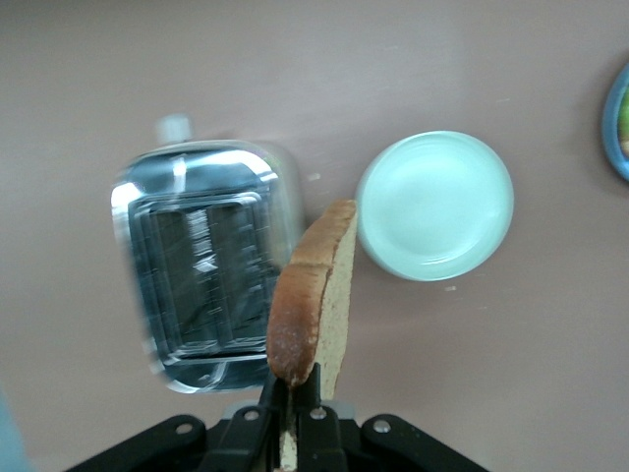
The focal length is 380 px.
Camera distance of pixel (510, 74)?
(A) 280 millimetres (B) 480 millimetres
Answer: (B)
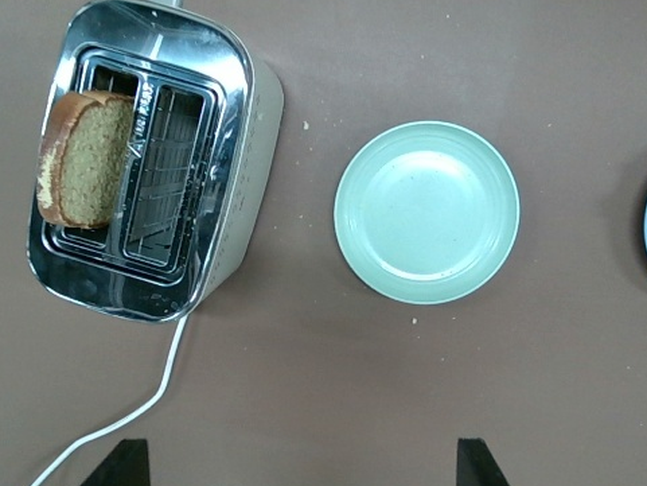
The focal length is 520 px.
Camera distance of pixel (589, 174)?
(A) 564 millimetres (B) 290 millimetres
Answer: (A)
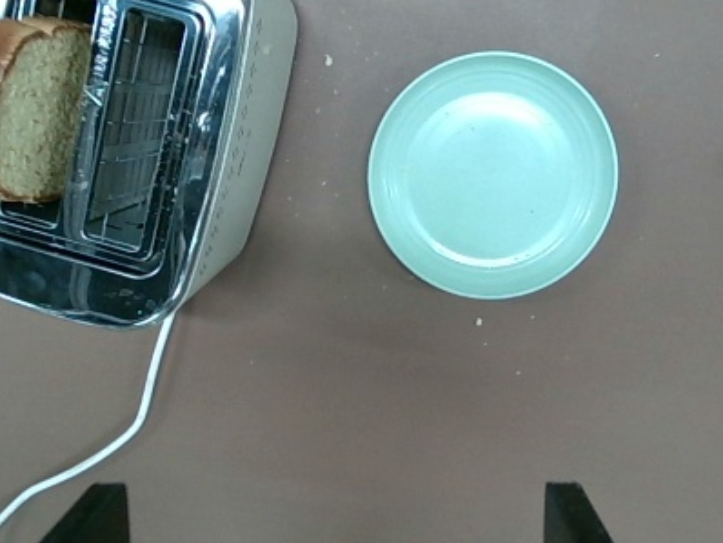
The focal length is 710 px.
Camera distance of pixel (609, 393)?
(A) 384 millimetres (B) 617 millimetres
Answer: (B)
